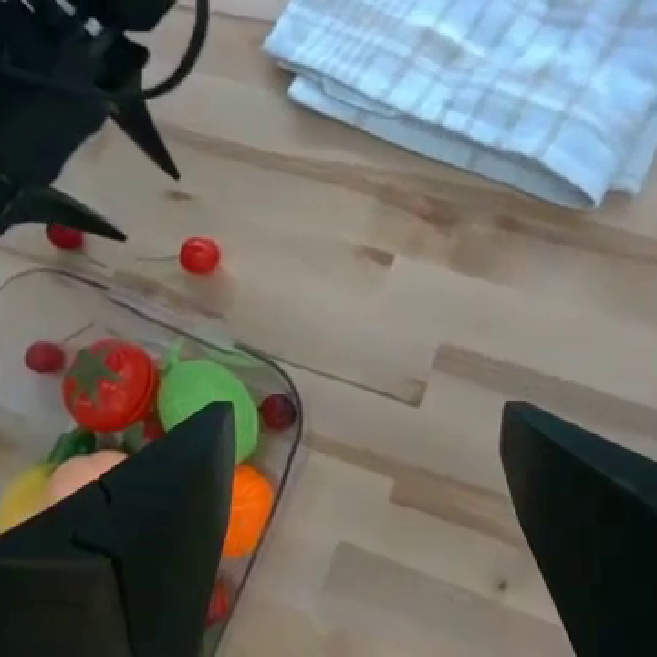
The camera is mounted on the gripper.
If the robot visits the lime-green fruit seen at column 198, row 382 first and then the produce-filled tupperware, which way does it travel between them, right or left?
left
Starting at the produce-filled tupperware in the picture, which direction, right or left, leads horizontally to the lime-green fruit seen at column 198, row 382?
right
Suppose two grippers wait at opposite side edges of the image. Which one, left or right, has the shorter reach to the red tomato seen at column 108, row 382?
left
